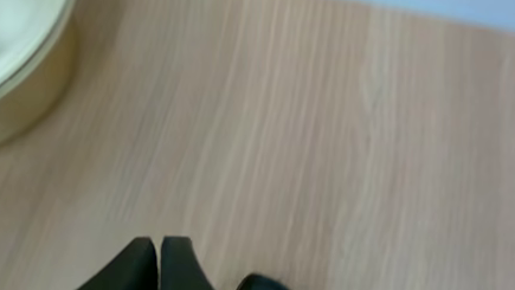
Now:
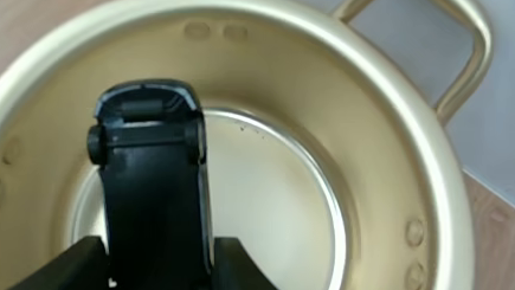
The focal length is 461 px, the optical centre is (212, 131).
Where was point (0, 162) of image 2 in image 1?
out of view
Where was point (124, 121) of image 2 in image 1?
out of view
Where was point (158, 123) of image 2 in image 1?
out of view
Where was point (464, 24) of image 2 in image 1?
out of view
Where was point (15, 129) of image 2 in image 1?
out of view
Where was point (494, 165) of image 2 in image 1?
out of view
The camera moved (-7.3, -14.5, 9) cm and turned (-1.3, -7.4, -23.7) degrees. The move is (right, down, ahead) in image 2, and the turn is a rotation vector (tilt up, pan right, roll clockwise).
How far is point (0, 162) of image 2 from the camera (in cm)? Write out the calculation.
Same point in image 1: out of view, so can't triangulate
Estimated depth ≈ 15.0 cm
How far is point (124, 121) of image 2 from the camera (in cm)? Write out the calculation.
Same point in image 1: out of view, so can't triangulate
Estimated depth ≈ 10.9 cm
